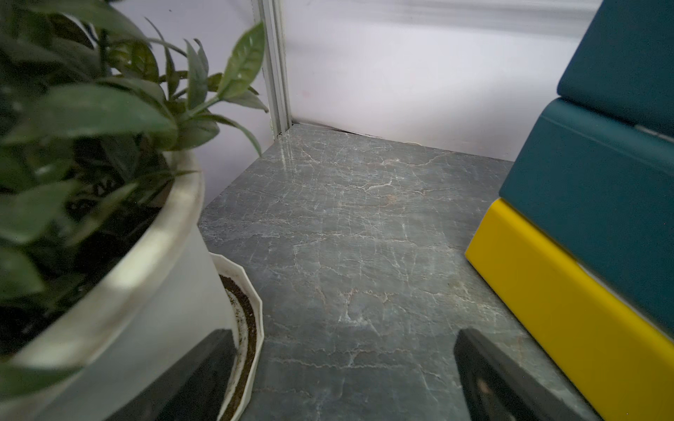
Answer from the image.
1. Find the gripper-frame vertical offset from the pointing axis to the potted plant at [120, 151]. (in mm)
67 up
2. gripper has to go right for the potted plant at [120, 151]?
no
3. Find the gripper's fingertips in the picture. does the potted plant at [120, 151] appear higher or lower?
higher
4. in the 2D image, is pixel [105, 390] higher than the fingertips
no
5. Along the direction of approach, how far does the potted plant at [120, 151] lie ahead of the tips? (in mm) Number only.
20
